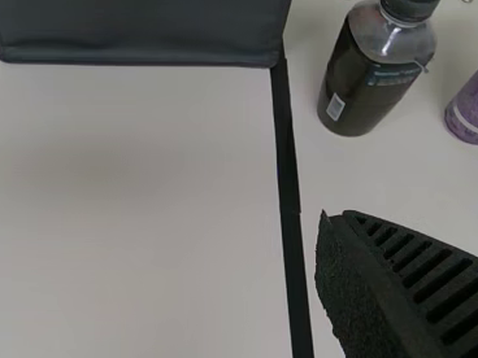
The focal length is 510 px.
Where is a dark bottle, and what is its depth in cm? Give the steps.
Location: (379, 52)
Edges: (339, 36), (425, 69)
Span in the image = √((425 − 339)² + (69 − 36)²) = 92 px
Physical span ≈ 7.4 cm
Distance from the camera = focal length × physical span ÷ span in the image = 510 × 7.4 ÷ 92 = 41.0 cm
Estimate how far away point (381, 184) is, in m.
0.488
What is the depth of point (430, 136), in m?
0.511
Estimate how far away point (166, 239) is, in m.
0.463
